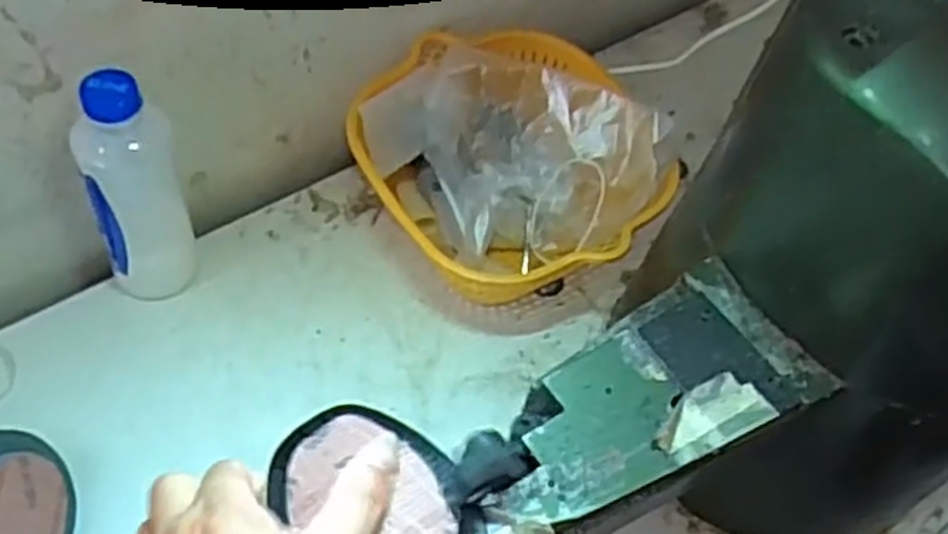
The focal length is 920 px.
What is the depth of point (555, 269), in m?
0.607
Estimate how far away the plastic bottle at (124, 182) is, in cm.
56.8
